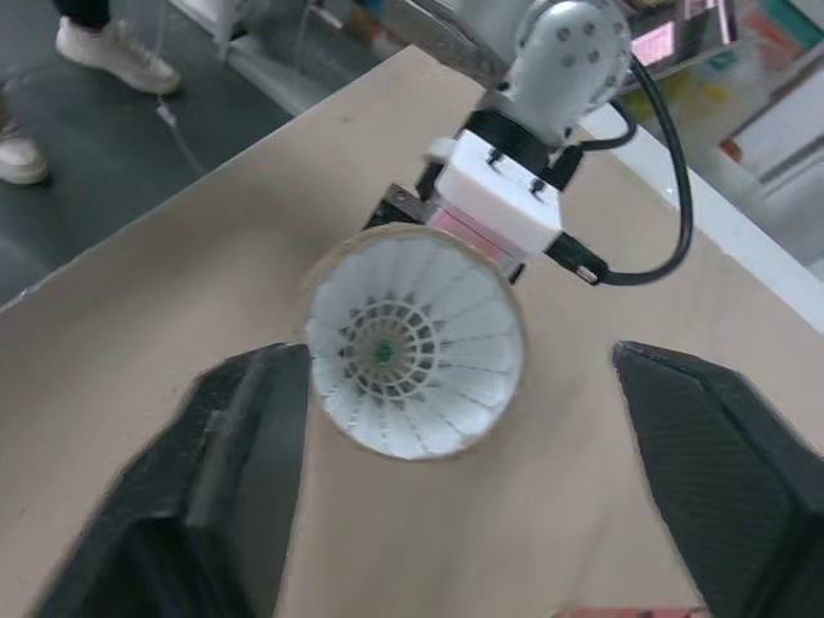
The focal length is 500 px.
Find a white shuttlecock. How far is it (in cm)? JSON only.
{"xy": [410, 343], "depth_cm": 17.1}
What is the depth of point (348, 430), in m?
0.152
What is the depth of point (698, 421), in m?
0.073
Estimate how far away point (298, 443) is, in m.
0.086
